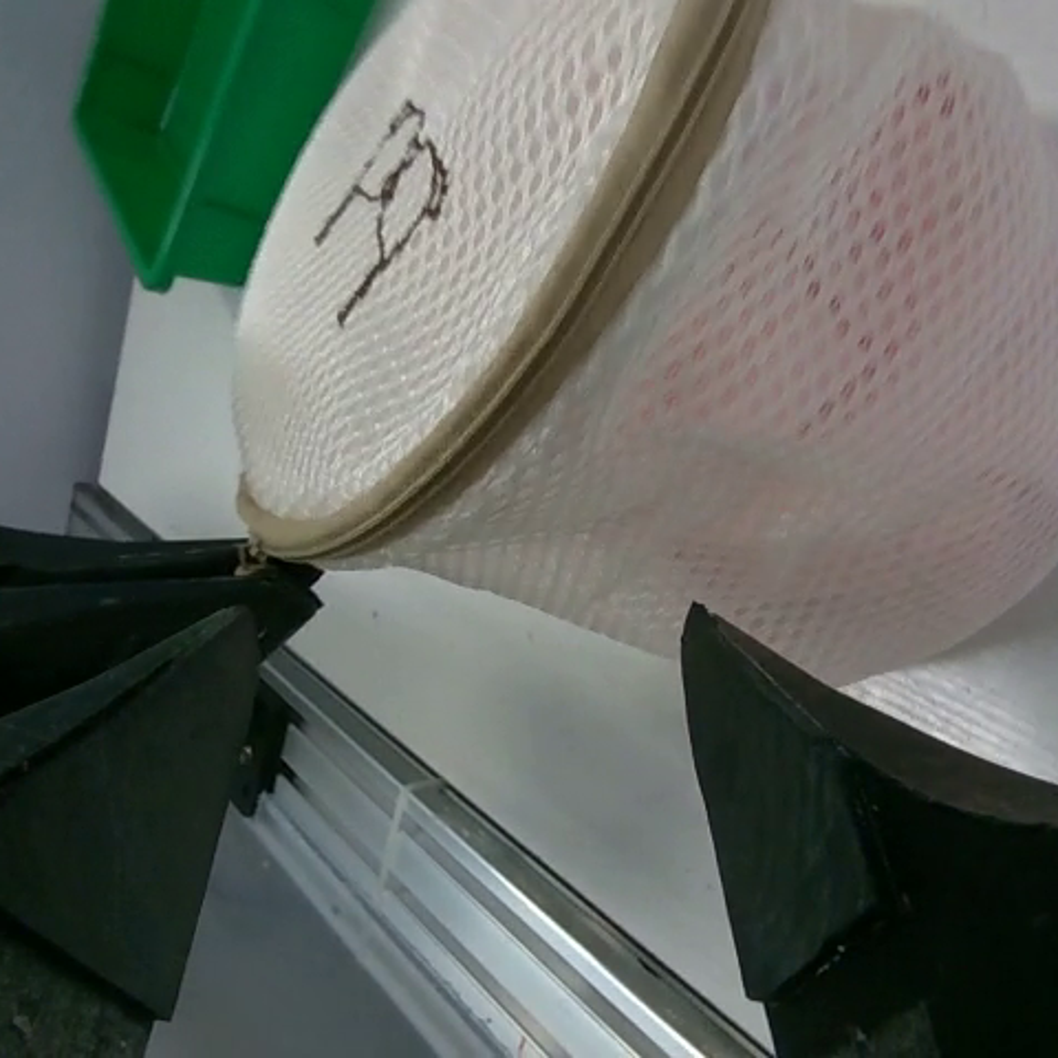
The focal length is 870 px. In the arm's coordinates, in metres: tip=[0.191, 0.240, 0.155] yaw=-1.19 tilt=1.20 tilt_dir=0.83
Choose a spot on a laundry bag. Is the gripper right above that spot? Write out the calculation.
Laundry bag: at (657, 307)
Going straight down, the gripper lands at: (623, 632)
Error right in the image ≈ 0.043 m
Error up in the image ≈ 0.045 m
Image right, in the arm's axes = (cos(yaw), sin(yaw)) = (cos(-1.19), sin(-1.19)) = (0.372, -0.928)
Image up, in the arm's axes = (-sin(yaw), cos(yaw)) = (0.928, 0.372)
Move = error right × image right + error up × image up = 0.043 × (0.372, -0.928) + 0.045 × (0.928, 0.372) = (0.058, -0.023) m
Target = tip + move = (0.191, 0.240) + (0.058, -0.023) = (0.249, 0.217) m
Distance to move = √(0.058² + (-0.023)²) = 0.062 m
Lined up (within 0.02 m)? 0.062 ≥ 0.02, so no
